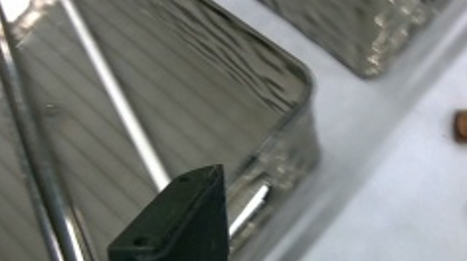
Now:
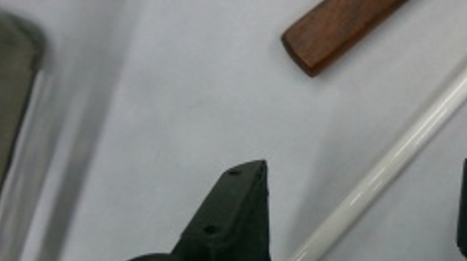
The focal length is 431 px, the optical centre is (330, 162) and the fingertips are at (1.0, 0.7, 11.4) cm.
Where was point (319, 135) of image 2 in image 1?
out of view
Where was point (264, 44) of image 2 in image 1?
[460, 203]
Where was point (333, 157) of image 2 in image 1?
out of view
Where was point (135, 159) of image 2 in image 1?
[349, 248]
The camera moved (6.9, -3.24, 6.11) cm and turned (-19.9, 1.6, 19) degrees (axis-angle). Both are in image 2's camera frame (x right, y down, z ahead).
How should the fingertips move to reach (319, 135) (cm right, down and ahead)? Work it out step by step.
In image 1: out of view, so can't triangulate
Depth by eye ≈ 13.9 cm
Right of the camera = (x − centre x) × depth ÷ focal length = (319 − 330) × 13.9 ÷ 431 = -0.4 cm
Down from the camera = (y − centre y) × depth ÷ focal length = (135 − 162) × 13.9 ÷ 431 = -0.9 cm
Offset = (right, down, depth) − fingertips = (-0.4, -0.9, 13.9) − (1.0, 0.7, 11.4) = (-1.4, -1.6, 2.5) cm
Would the fingertips close on that exact spot? no
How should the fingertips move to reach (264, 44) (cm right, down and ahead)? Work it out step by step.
In image 1: (460, 203)
Lens distortion: small
Corrected for the turn = (460, 203) rotated by (19.9, -1.6, -19) degrees = (434, 9)
Disparity in x = 434 − 264 = 170 px
Pixels from centre = 434 − 330 = 104 px
Depth = (focal length × move right − pixels from centre × move ahead) ÷ disparity = (431 × 6.9 − 104 × 6.11) ÷ 170 = (2973.9 − 635.44) ÷ 170 = 2338.46 ÷ 170 = 13.8 cm
Right of the camera = (x − centre x) × depth ÷ focal length = (264 − 330) × 13.8 ÷ 431 = -2.1 cm
Down from the camera = (y − centre y) × depth ÷ focal length = (44 − 162) × 13.8 ÷ 431 = -3.8 cm
Offset = (right, down, depth) − fingertips = (-2.1, -3.8, 13.8) − (1.0, 0.7, 11.4) = (-3.1, -4.5, 2.4) cm
Would the fingertips close on that exact spot? no
